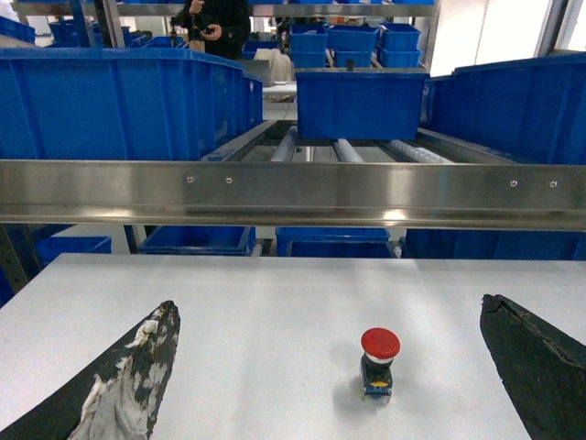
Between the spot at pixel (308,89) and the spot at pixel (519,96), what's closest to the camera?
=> spot at pixel (519,96)
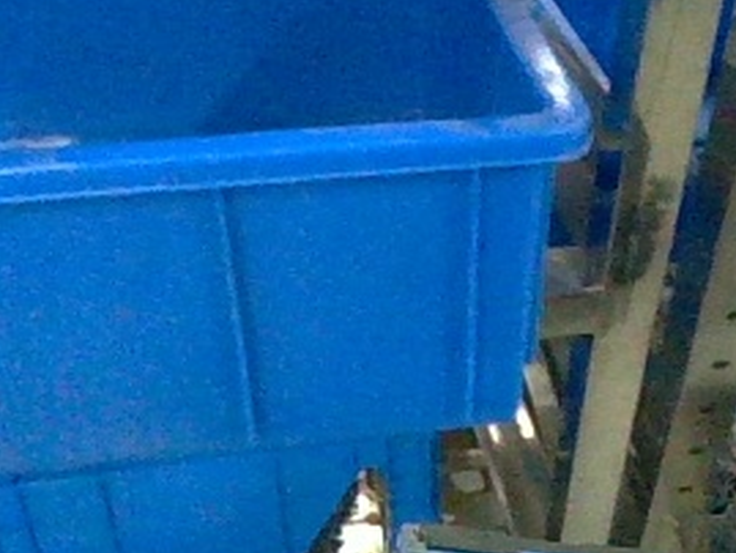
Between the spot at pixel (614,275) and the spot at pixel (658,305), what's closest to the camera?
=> spot at pixel (658,305)
